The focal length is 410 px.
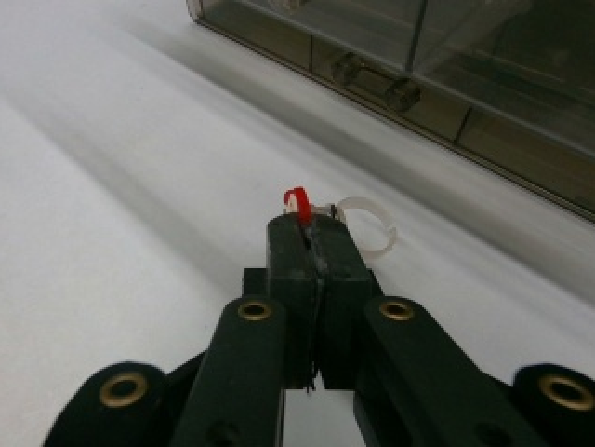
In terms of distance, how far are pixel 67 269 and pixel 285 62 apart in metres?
0.13

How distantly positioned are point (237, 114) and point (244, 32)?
5.2cm

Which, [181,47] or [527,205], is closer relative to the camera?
[527,205]

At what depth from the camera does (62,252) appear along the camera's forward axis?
13.7 centimetres

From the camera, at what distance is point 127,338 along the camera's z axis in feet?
0.40

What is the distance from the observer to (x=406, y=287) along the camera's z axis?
0.427 ft

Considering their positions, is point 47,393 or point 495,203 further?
point 495,203

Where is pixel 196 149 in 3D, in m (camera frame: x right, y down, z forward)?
(-0.042, -0.030, 0.164)

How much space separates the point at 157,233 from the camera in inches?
5.57

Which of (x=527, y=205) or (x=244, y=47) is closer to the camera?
(x=527, y=205)

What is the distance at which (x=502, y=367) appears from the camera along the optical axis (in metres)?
0.12

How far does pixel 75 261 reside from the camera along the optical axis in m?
0.14

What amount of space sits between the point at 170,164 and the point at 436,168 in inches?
4.08

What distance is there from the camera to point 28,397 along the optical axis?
0.11 meters

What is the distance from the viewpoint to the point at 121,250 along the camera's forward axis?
138 mm

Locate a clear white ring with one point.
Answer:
[370,226]

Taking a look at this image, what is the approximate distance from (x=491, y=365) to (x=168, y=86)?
170 mm

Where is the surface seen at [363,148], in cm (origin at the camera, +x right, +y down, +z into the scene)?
(2.6, -3.0, 16.3)
